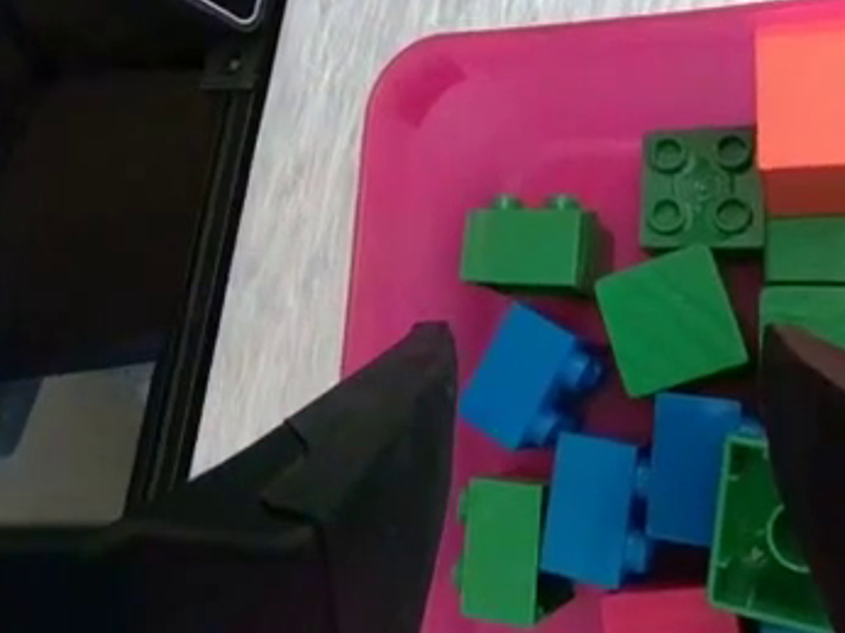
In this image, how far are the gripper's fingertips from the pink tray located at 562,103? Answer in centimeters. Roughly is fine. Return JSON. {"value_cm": 13}
